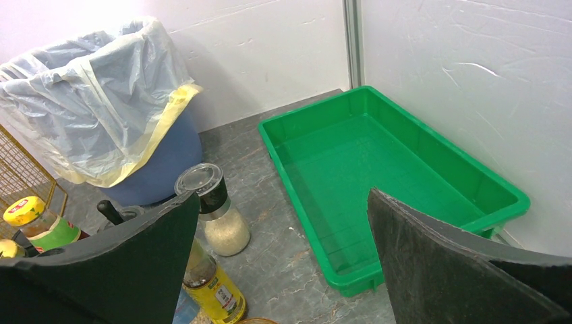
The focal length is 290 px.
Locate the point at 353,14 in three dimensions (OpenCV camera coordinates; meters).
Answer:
(0.151, -0.322, 0.630)

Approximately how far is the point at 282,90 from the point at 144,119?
37.9 cm

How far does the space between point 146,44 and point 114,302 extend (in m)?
0.409

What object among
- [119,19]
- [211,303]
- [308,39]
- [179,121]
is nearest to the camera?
[211,303]

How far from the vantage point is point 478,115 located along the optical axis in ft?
1.269

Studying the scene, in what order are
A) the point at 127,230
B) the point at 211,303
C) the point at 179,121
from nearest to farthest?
the point at 127,230 → the point at 211,303 → the point at 179,121

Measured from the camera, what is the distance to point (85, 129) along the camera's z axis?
0.395m

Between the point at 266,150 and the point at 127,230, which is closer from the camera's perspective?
the point at 127,230

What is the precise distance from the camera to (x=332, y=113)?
60.7 centimetres

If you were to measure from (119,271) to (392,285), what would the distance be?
98 millimetres

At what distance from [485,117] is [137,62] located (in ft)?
1.535

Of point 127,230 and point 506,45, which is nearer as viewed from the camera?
point 127,230

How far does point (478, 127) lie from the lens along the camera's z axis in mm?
393

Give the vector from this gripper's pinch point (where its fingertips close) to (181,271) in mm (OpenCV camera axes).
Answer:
(-43, 29, -25)

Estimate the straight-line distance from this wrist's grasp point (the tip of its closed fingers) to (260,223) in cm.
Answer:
32.4

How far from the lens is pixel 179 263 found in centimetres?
12.2

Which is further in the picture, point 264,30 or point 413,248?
point 264,30

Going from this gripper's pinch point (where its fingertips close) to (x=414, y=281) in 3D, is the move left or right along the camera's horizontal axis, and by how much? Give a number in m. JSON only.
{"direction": "right", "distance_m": 0.045}

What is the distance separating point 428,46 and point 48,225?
55.0 cm

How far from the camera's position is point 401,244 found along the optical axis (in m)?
0.107

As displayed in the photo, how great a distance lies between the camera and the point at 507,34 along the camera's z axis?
0.314m

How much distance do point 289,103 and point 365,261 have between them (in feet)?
1.561

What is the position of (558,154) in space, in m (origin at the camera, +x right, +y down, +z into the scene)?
(0.283, -0.009, 0.299)

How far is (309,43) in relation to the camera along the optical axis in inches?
26.49

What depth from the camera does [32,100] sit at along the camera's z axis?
14.19 inches

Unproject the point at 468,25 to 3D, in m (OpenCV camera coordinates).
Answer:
(0.229, -0.171, 0.359)

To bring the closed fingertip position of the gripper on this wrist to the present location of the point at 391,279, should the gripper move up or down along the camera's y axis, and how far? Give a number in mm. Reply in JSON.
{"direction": "down", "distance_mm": 30}
